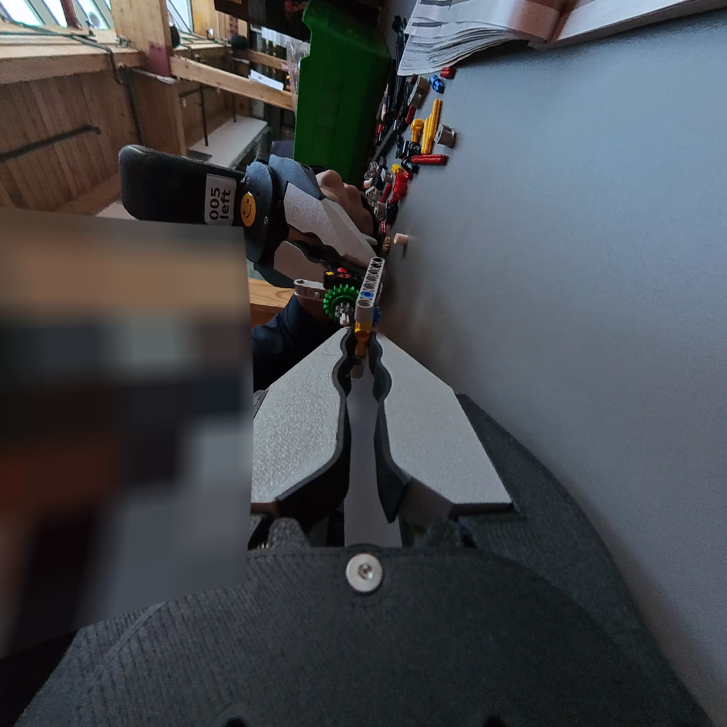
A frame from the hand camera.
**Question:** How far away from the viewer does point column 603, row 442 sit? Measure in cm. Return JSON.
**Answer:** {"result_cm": 6.7}

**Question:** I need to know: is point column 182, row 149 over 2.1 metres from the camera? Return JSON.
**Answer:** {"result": true}

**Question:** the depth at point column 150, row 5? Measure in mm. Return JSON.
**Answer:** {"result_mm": 3561}

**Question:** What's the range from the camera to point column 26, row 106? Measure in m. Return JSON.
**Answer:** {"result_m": 2.768}

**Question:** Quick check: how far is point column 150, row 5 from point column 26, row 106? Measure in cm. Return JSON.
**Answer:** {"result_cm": 209.1}

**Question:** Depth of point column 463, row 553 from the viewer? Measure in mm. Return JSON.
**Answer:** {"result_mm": 52}

